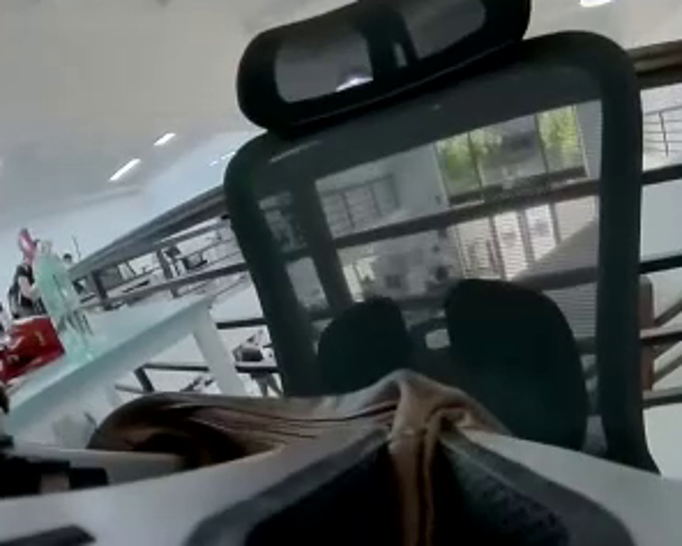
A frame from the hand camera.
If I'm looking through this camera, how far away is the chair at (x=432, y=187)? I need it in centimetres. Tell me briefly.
35.6 cm, roughly.
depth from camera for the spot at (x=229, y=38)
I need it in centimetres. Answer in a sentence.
The depth is 435.6 cm.
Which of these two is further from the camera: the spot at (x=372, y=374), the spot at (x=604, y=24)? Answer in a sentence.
It would be the spot at (x=604, y=24).
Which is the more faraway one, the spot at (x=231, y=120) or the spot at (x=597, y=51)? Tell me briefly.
The spot at (x=231, y=120).
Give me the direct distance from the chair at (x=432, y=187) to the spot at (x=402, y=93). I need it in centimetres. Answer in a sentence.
My estimate is 11.7 cm.
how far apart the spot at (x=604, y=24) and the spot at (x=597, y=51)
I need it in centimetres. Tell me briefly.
Roughly 559.4 cm in a straight line.
